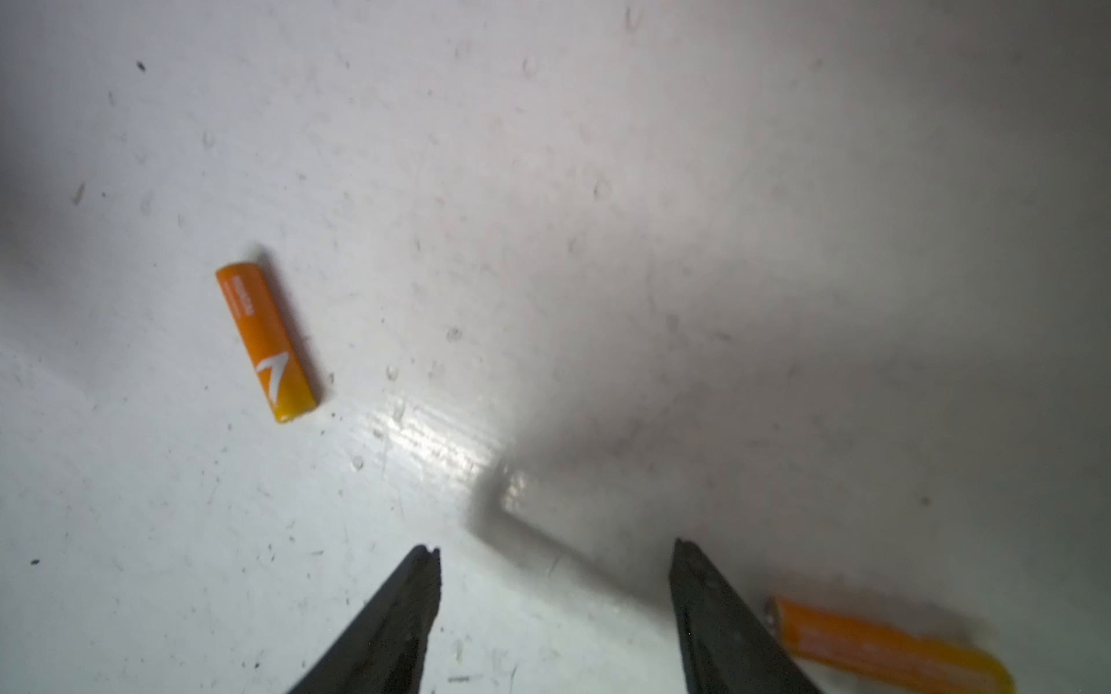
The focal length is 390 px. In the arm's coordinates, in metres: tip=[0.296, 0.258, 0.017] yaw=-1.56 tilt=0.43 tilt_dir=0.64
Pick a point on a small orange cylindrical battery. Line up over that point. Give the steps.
Small orange cylindrical battery: pixel (241, 280)
Spot straight below the gripper: (557, 542)
Error right in the image ~ -0.085 m
Error up in the image ~ 0.064 m
Image right, in the arm's axes = (cos(yaw), sin(yaw)) = (cos(-1.56), sin(-1.56)) = (0.011, -1.000)
Image up, in the arm's axes = (-sin(yaw), cos(yaw)) = (1.000, 0.011)
Move = error right * image right + error up * image up = -0.085 * (0.011, -1.000) + 0.064 * (1.000, 0.011) = (0.063, 0.086) m
Target = tip + move = (0.296, 0.258) + (0.063, 0.086) = (0.359, 0.344) m
Length of the move = sqrt(0.063**2 + 0.086**2) = 0.107 m
Lined up before moving (within 0.02 m)? 0.107 >= 0.02, so no
